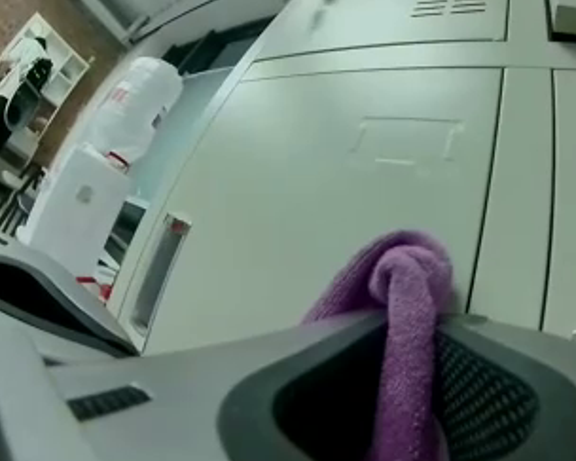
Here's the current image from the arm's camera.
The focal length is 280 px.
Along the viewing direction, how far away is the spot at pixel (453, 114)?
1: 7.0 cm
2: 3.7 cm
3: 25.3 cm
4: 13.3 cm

4: 13.3 cm

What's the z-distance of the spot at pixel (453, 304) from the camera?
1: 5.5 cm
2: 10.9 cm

2: 10.9 cm

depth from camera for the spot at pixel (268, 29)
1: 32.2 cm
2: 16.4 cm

1: 32.2 cm

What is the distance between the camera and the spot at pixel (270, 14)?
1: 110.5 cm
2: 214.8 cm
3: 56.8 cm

2: 214.8 cm

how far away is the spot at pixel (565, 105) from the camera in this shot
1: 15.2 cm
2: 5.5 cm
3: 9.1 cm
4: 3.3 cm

3: 9.1 cm

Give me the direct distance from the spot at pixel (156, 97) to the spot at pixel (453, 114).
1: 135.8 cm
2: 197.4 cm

1: 135.8 cm

